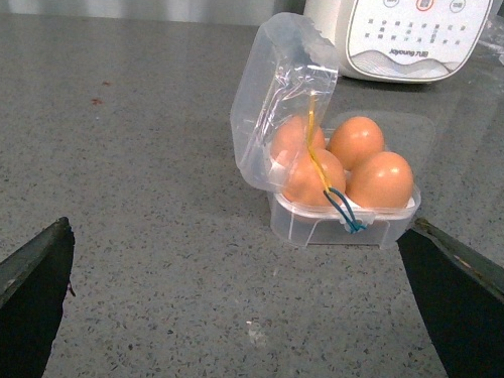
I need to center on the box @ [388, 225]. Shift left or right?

Right, judging by the image.

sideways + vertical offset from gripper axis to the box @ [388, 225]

Shift 11.1 cm to the right and 10.1 cm down.

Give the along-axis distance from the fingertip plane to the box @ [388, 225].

It's 11.9 cm.

